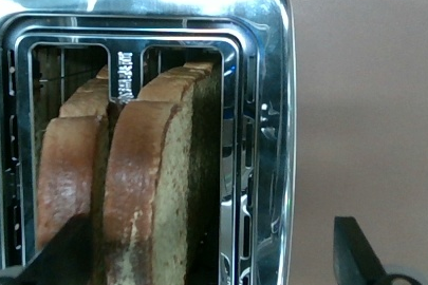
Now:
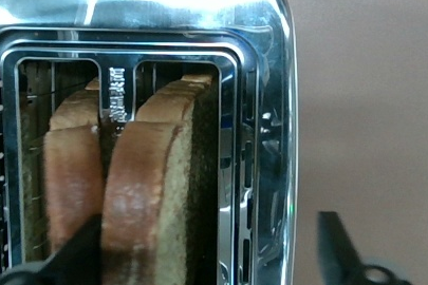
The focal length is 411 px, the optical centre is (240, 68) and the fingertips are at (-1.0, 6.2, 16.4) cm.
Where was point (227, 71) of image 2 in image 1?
[230, 56]
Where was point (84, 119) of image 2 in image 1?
[92, 109]
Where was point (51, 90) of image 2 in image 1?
[60, 75]
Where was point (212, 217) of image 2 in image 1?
[213, 199]
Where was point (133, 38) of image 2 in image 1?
[140, 24]
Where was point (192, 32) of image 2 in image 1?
[197, 18]
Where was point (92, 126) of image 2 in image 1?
[97, 116]
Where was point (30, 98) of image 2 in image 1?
[41, 82]
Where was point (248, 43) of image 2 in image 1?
[250, 29]
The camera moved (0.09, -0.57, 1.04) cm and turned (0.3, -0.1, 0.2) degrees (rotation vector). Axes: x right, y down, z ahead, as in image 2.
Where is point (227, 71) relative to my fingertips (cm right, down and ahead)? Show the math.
Same point in image 1: (230, 56)
Lens distortion: small
Without the rotation = (230, 56) rotated by (-0.3, 0.1, -0.2) degrees = (231, 58)
Disparity in y = 58 - 71 = -13 px
Pixels from centre = 58 - 68 = -10 px
Depth = (focal length · move down - pixels from centre · move ahead) / disparity = (411 · (-0.57) - (-10) · 1.04) / (-13) = (-234.27 - (-10.4)) / (-13) = -223.87 / (-13) = 17.2 cm
Right of the camera = (x - centre x) · depth / focal length = (227 - 240) · 17.2 / 411 = -0.5 cm
Down from the camera = (y - centre y) · depth / focal length = (71 - 68) · 17.2 / 411 = 0.1 cm
Offset = (right, down, depth) - fingertips = (-0.5, 0.1, 17.2) - (-1.0, 6.2, 16.4) = (0.5, -6.1, 0.8) cm
Would the fingertips close on that exact spot? no
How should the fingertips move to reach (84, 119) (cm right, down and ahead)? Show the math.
Same point in image 1: (92, 109)
Lens distortion: small
Without the rotation = (92, 109) rotated by (-0.3, 0.1, -0.2) degrees = (93, 112)
Disparity in x = 93 - 84 = 9 px, too small to triangulate
Depth ≈ 17.4 cm
Right of the camera = (x - centre x) · depth / focal length = (84 - 240) · 17.4 / 411 = -6.6 cm
Down from the camera = (y - centre y) · depth / focal length = (119 - 68) · 17.4 / 411 = 2.2 cm
Offset = (right, down, depth) - fingertips = (-6.6, 2.2, 17.4) - (-1.0, 6.2, 16.4) = (-5.6, -4.0, 1.0) cm
Would the fingertips close on that exact spot? no
